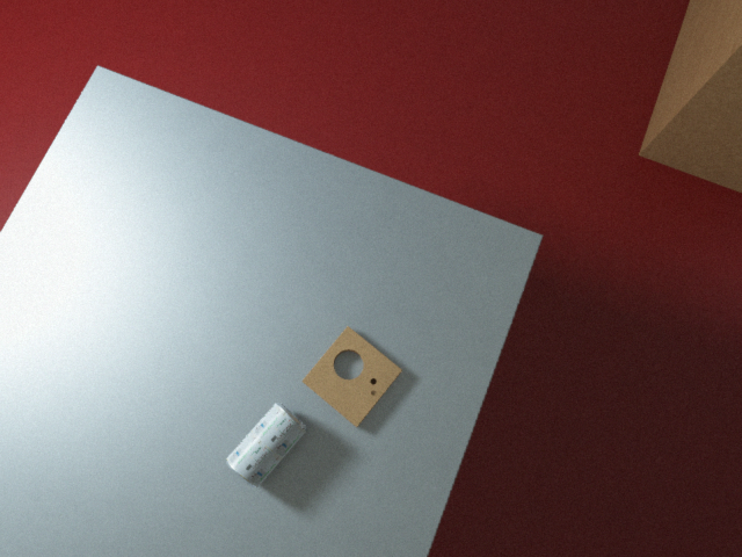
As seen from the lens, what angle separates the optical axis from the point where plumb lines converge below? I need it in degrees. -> 14
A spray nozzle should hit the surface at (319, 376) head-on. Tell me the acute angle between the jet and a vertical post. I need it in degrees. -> 0
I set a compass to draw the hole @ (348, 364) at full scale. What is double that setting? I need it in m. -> 0.050
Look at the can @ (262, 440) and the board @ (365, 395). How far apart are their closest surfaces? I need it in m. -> 0.048
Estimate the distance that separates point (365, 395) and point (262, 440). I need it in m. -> 0.180
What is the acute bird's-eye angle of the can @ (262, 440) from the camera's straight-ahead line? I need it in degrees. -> 40
